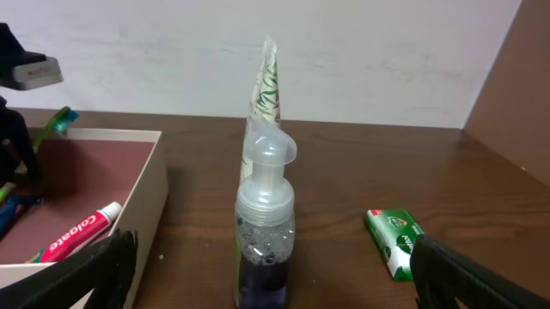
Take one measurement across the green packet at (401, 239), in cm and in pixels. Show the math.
Physical size ≈ 5.4 cm
Edges: (380, 250), (421, 230)
Size in the image = √((421 - 380)² + (250 - 230)²) = 46 px
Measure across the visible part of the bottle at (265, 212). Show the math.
Physical size ≈ 4.1 cm
Edges: (235, 212), (293, 213)
Size in the image = √((293 - 235)² + (213 - 212)²) = 58 px
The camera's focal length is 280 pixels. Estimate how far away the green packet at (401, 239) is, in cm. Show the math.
Depth = focal length · physical size / size in the image = 280 · 5.4 / 46 = 32.9 cm
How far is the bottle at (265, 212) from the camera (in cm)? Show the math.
Depth = focal length · physical size / size in the image = 280 · 4.1 / 58 = 19.8 cm
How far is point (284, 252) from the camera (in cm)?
19.3
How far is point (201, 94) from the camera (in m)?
0.580
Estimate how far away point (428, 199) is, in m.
0.418
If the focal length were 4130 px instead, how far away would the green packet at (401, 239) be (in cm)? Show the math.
Depth = focal length · physical size / size in the image = 4130 · 5.4 / 46 = 484.8 cm
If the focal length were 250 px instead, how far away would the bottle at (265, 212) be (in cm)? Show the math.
Depth = focal length · physical size / size in the image = 250 · 4.1 / 58 = 17.7 cm
